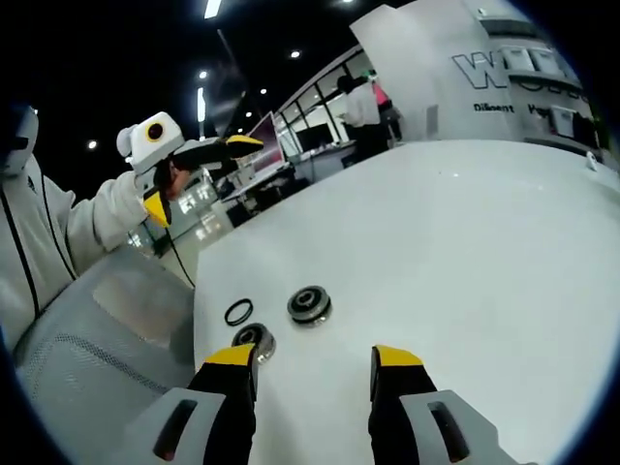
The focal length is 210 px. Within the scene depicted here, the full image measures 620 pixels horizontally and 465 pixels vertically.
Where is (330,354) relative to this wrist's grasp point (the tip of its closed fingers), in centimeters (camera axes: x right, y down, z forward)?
(1.1, 2.5, 2.5)

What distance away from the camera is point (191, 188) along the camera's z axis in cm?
482.1

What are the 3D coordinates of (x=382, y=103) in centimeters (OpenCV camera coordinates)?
(82.9, -171.4, 188.0)

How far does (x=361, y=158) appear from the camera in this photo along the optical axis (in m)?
2.130

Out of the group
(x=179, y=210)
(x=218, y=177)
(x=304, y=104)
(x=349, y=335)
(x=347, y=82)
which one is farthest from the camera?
(x=179, y=210)

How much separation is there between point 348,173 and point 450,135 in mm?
1831

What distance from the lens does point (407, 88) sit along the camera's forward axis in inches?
63.26

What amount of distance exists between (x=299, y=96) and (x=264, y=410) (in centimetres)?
536.0

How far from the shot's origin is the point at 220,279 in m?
0.360

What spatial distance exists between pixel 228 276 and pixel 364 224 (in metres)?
0.261

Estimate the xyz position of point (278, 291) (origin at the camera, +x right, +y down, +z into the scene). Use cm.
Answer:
(-4.3, 5.6, 25.6)

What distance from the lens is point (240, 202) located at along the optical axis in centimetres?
408.2

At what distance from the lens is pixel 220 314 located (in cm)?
25.8

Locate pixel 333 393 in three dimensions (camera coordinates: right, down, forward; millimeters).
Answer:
(15, 104, 118)

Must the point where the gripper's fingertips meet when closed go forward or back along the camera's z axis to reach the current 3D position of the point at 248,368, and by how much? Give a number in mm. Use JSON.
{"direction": "back", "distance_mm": 44}

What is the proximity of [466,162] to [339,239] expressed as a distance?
1.484ft

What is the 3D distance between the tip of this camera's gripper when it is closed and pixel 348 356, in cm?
3.8

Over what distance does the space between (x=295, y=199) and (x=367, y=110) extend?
5.416 feet

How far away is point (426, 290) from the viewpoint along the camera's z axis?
16.4 centimetres

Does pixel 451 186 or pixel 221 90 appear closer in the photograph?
pixel 451 186

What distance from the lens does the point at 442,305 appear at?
143 mm

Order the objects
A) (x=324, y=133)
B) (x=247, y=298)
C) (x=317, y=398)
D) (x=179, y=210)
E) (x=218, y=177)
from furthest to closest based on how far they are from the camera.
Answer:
1. (x=179, y=210)
2. (x=218, y=177)
3. (x=324, y=133)
4. (x=247, y=298)
5. (x=317, y=398)

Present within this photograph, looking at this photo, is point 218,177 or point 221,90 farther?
point 218,177

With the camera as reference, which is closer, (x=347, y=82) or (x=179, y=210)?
(x=347, y=82)

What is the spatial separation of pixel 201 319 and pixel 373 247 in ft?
0.894

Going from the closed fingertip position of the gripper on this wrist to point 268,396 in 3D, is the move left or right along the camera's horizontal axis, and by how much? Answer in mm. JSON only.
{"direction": "left", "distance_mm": 39}

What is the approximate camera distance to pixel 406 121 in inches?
74.73
